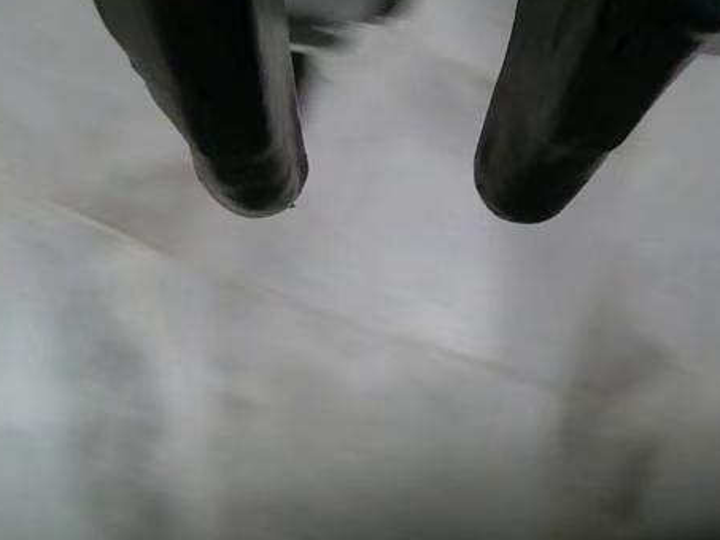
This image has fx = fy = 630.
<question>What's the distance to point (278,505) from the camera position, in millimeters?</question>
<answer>693</answer>
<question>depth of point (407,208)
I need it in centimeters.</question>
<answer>63.4</answer>
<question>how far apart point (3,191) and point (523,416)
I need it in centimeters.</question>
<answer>59.6</answer>
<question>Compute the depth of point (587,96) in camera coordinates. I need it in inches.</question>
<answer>2.6</answer>
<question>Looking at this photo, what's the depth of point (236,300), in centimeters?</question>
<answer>63.0</answer>
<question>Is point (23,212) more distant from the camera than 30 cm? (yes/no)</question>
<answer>Yes.</answer>
